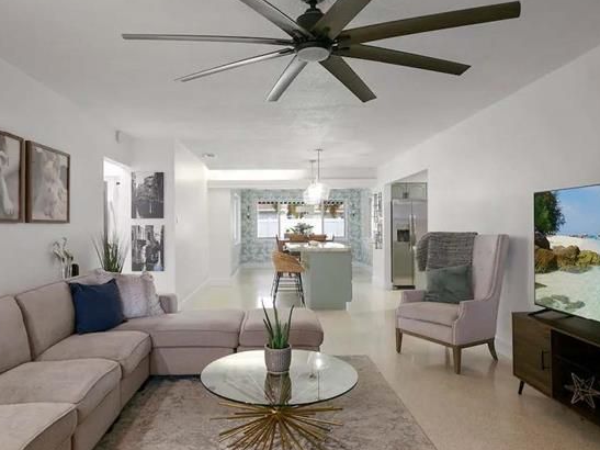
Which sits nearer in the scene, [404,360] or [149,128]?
[404,360]

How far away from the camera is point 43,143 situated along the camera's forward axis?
3.39m

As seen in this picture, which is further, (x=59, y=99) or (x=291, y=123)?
(x=291, y=123)

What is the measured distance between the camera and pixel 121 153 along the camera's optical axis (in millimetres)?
5169

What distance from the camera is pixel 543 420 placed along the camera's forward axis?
2722 millimetres

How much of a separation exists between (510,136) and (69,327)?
420cm

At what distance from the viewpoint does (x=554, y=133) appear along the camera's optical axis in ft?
11.1

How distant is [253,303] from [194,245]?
5.05 feet

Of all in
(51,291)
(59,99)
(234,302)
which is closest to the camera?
(51,291)

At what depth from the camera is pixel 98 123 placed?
176 inches

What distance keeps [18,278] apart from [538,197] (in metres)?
4.06

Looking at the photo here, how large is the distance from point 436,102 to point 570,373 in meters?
2.64

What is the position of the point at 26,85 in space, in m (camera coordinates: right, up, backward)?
(-2.18, 1.12, -3.13)

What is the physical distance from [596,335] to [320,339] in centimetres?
185

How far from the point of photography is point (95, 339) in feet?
9.18

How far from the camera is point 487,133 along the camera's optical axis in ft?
14.4

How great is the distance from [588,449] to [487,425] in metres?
0.52

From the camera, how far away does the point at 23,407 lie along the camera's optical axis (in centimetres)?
177

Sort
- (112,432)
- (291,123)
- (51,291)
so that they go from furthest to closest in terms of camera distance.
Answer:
(291,123)
(51,291)
(112,432)

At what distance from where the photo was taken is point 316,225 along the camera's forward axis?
1199 centimetres

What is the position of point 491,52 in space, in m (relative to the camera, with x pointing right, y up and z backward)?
(1.35, 1.22, -2.94)

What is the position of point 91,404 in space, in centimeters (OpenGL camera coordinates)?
(-108, -93, -205)

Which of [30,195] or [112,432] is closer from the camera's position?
[112,432]
